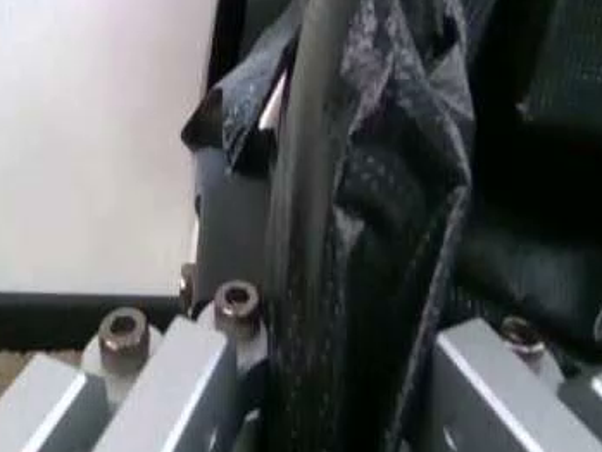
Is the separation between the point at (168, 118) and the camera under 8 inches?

Nope.

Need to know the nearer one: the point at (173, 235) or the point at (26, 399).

It's the point at (26, 399).

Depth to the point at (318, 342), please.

The camera is 3.4 inches from the point at (318, 342).

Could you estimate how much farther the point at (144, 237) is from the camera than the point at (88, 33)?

By about 4.3 inches.

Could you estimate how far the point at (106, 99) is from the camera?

About 16.3 inches.

